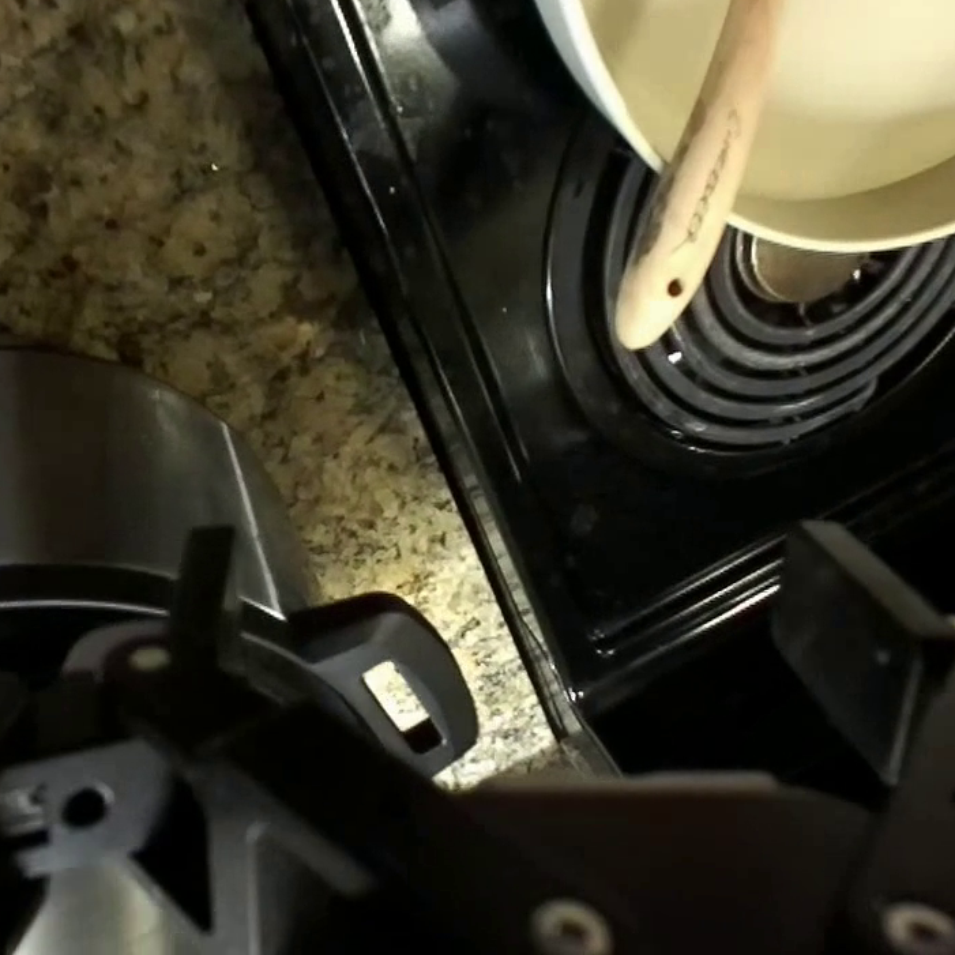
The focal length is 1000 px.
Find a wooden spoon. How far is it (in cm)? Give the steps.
Position in the image: (700, 176)
Opposite edges: (678, 149), (743, 174)
Apparent size = sqrt((743 - 678)**2 + (174 - 149)**2) = 70 px
True size ~ 2.0 cm
Depth = focal length * true size / apparent size = 1000 * 2.0 / 70 = 28.6 cm
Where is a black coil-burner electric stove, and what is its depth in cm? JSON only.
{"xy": [931, 394], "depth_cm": 47.3}
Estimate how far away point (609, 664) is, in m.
0.49
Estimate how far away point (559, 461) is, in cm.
43.1
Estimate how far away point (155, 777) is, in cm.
11.4
